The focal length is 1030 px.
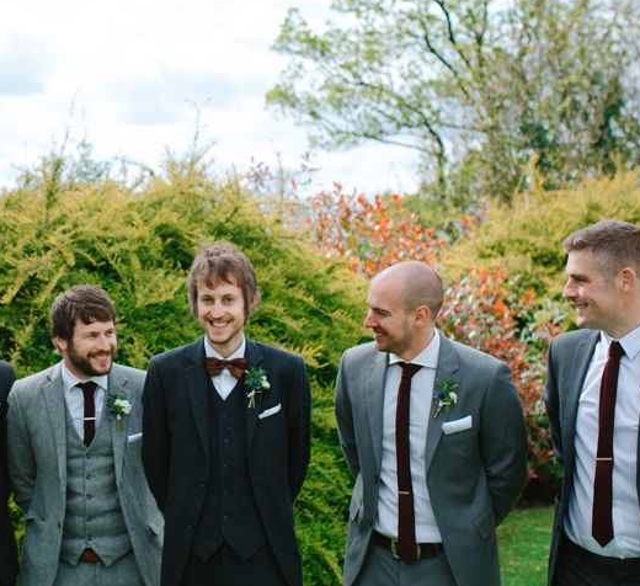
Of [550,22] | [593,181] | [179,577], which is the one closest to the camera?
[179,577]

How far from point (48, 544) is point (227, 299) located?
1.46 m

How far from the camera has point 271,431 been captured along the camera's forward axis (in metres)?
4.79

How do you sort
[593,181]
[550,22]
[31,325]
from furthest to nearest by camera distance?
[550,22]
[593,181]
[31,325]

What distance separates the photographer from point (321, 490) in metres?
7.34

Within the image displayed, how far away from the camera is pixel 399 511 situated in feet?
15.1

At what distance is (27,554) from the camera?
4950 mm

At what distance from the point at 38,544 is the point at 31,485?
345 mm

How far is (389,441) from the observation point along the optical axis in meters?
4.67

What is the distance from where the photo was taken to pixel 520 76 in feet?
91.4

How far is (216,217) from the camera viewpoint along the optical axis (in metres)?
7.76

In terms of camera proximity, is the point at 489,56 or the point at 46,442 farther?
the point at 489,56

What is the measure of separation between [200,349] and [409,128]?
29015 mm

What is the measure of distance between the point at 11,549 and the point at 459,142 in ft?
87.1

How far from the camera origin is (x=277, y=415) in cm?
484

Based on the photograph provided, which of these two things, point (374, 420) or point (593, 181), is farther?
point (593, 181)

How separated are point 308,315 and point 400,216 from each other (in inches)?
314

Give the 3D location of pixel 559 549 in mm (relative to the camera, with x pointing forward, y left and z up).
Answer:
(4611, -1052, -1129)

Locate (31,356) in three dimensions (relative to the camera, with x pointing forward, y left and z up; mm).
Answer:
(6720, 1908, -420)

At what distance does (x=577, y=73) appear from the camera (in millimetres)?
28190

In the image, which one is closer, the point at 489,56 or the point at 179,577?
the point at 179,577

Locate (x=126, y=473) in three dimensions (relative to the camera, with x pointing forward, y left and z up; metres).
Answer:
(4.99, 0.95, -0.88)

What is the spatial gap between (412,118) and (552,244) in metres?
19.8
